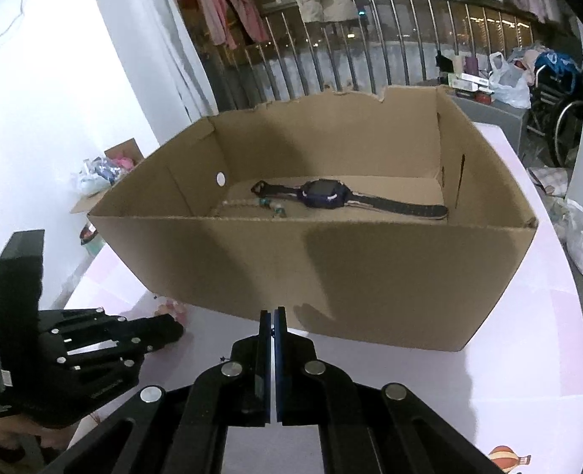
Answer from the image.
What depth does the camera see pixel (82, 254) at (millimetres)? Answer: Approximately 1209 mm
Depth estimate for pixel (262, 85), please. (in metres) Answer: Approximately 2.115 m
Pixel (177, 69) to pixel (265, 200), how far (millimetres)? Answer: Approximately 1243 mm
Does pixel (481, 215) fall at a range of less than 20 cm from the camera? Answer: Yes
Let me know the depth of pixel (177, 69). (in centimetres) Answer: Approximately 105.0 cm
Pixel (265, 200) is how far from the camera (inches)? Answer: Approximately 12.1 in
